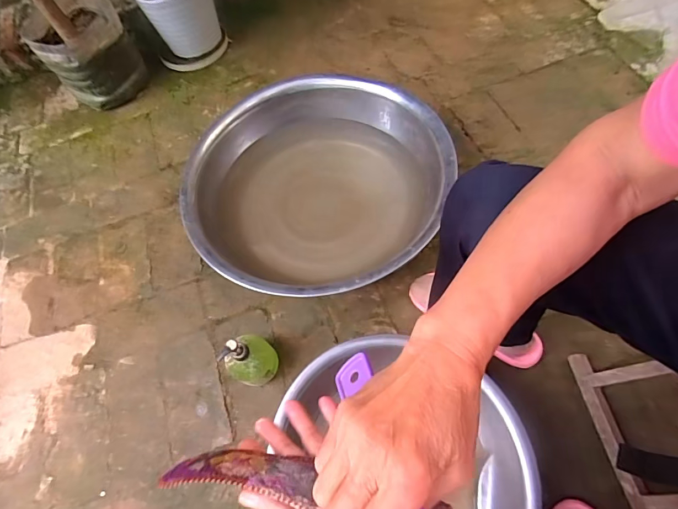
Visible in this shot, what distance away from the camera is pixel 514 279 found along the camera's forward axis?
0.290 metres

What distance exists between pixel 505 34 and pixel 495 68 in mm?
141

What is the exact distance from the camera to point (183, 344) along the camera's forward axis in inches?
31.28

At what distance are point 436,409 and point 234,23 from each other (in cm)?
132.9

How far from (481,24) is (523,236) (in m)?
1.064

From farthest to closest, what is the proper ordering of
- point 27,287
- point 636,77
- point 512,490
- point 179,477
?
1. point 636,77
2. point 27,287
3. point 512,490
4. point 179,477

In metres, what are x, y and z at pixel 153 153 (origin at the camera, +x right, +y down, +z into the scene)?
(-0.499, -0.270, 1.027)

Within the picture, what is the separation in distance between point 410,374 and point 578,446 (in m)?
0.578

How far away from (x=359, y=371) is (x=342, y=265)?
50.7cm

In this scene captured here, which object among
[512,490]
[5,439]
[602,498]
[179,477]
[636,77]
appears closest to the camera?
[179,477]

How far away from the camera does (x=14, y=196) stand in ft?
3.225

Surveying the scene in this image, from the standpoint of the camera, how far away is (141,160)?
3.345 feet

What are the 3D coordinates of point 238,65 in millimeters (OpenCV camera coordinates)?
(-298, -555, 1142)

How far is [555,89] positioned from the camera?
0.993 meters

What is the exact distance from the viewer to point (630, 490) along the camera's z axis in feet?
1.998

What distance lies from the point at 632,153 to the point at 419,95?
2.640ft

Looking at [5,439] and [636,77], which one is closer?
[5,439]

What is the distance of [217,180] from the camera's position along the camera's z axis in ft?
2.851

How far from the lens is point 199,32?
1100mm

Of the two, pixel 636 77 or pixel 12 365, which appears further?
pixel 636 77

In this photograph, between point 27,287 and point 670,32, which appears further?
point 670,32

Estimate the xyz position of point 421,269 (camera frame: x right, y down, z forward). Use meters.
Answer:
(0.166, 0.031, 0.816)

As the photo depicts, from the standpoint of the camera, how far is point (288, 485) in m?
0.286
